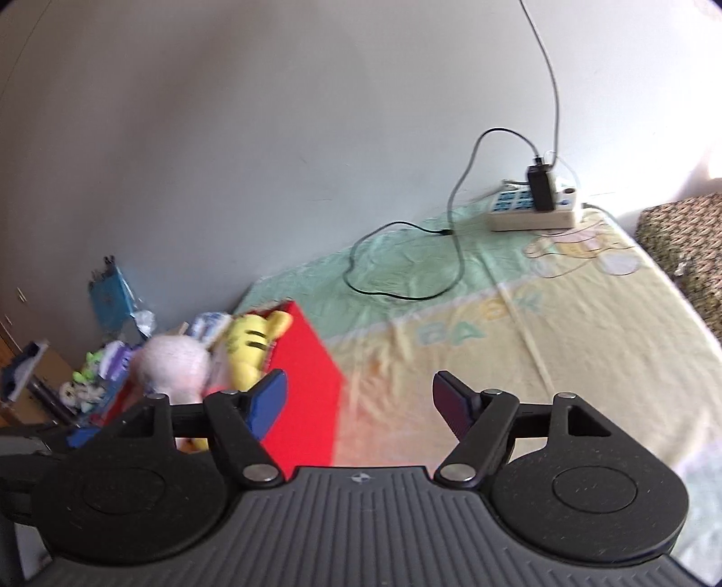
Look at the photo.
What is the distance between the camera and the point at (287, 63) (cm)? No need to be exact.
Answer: 53 cm
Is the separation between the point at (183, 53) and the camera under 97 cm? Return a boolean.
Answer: true
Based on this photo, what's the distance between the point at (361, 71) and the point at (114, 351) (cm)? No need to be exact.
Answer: 95 cm
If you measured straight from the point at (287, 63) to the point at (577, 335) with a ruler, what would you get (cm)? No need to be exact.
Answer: 66 cm
